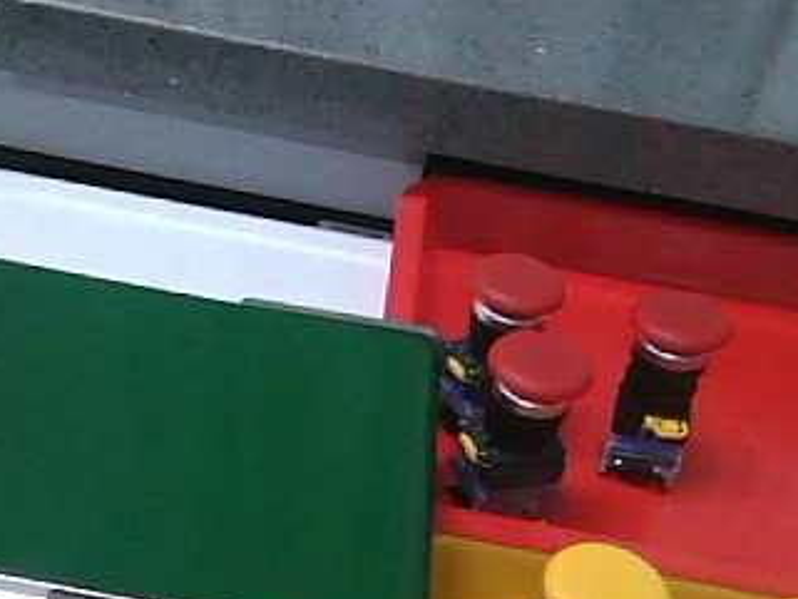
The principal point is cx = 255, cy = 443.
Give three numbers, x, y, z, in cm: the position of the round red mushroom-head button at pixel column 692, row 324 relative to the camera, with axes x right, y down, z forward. 16.6, -4.5, 46.7
